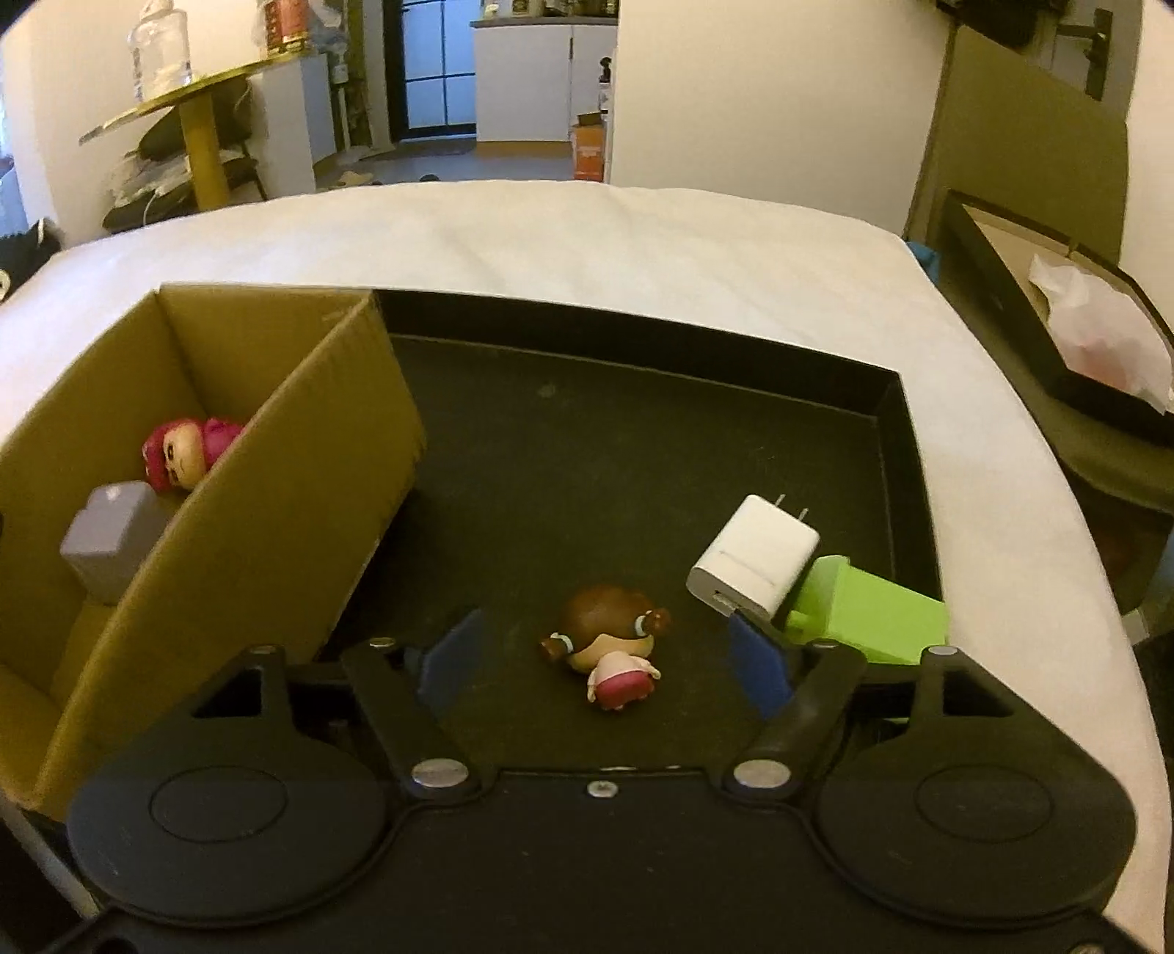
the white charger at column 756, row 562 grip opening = 1.4 in
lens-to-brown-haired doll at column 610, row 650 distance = 6.7 in
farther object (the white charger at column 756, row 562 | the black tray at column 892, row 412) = the black tray
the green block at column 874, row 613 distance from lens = 6.1 in
